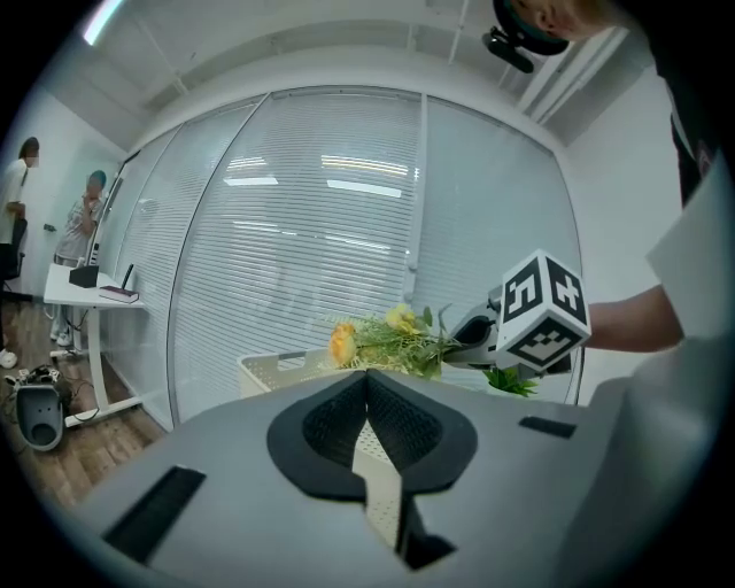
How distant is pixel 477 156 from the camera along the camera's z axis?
681mm

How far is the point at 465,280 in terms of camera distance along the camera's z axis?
0.607 metres

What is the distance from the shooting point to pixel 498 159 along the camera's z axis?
2.248 feet

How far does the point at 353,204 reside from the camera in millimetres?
634

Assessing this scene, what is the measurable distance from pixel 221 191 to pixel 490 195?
51.87 inches

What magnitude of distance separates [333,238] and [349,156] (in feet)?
1.364

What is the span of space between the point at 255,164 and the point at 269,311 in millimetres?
736

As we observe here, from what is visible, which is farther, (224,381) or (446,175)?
(446,175)

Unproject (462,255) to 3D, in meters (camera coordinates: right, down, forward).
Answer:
(0.372, -0.137, 0.618)

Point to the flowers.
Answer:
[391, 339]

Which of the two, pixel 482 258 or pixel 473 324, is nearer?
pixel 473 324

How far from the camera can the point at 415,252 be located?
0.607 m

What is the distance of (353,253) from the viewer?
612 millimetres

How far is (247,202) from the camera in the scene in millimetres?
636

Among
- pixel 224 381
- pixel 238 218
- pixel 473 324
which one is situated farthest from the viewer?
pixel 238 218

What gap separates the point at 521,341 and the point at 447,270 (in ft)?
1.780

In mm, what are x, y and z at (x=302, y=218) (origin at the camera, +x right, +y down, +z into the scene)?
(-251, -282, 627)

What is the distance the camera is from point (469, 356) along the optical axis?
0.203 metres
